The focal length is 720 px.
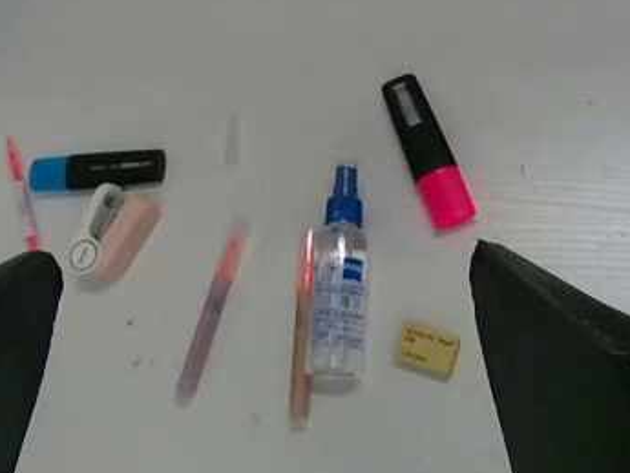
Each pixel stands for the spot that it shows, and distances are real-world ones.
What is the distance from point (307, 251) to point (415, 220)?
2.77 inches

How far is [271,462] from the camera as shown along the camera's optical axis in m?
0.43

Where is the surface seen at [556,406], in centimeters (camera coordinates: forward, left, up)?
(10.7, -3.4, -2.4)

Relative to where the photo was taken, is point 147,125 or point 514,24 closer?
point 514,24

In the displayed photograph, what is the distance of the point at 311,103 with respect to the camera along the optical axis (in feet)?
1.61

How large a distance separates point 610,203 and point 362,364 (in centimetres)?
17.0

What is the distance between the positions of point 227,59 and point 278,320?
0.20m

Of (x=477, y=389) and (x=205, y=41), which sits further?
(x=205, y=41)

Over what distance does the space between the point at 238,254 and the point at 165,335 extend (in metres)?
0.07

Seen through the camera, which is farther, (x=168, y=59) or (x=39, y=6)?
(x=39, y=6)

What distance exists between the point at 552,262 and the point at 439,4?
191 mm

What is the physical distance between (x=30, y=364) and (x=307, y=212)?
1.120 ft

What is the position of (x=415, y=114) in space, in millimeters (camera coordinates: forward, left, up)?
(453, -63, 78)

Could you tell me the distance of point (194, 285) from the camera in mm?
477

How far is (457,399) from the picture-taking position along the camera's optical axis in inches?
16.32

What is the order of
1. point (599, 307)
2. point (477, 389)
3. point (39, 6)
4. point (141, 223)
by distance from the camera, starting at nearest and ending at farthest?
point (599, 307) < point (477, 389) < point (141, 223) < point (39, 6)

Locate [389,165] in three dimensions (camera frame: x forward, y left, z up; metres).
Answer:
(0.463, -0.048, 0.046)

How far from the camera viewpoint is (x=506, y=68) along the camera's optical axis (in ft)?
1.51

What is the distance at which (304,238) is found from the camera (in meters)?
0.47

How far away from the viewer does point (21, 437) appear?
0.13 meters

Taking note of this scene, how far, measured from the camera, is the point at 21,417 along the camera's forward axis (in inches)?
5.13

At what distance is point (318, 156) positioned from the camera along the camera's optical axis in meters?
0.48

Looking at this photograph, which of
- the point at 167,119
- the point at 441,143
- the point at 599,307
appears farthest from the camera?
the point at 167,119
